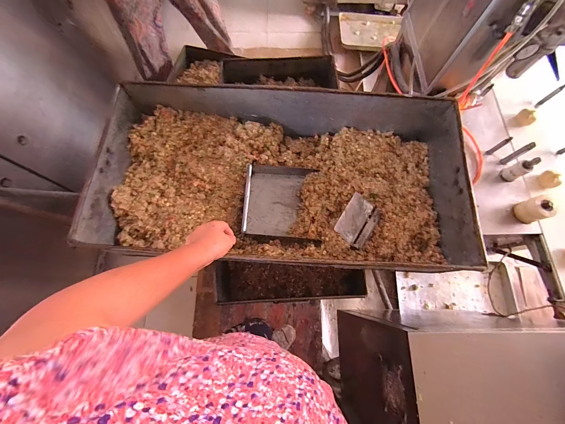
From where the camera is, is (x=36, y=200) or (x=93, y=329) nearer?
(x=93, y=329)

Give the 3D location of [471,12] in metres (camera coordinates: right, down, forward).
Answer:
(0.534, -0.563, 0.716)

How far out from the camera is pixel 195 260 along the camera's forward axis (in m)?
0.463

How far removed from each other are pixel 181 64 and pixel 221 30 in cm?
34.6

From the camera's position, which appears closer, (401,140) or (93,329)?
(93,329)

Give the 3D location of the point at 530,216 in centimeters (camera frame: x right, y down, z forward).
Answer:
(75.9, 1.4, 77.9)

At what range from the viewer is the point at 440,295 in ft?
4.778

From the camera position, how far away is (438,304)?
56.85 inches

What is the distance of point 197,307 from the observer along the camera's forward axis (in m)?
1.461

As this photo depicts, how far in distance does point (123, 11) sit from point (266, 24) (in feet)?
4.394

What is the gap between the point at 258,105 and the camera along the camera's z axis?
2.471 ft

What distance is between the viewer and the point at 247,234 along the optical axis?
70.8 centimetres

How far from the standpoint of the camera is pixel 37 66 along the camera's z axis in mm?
1049

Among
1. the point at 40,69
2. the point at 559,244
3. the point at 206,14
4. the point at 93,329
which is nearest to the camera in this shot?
the point at 93,329

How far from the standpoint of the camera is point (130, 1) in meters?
1.218

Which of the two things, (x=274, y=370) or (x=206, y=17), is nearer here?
(x=274, y=370)

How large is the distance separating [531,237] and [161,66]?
1985mm

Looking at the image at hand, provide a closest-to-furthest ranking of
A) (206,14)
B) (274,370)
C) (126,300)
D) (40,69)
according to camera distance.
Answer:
1. (274,370)
2. (126,300)
3. (40,69)
4. (206,14)

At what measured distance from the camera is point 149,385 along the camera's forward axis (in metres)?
0.182

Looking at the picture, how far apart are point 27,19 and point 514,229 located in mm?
1979

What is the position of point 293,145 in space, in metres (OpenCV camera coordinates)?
(0.035, -0.208, 0.801)

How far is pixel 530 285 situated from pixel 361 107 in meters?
1.602

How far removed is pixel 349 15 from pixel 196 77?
1496 mm
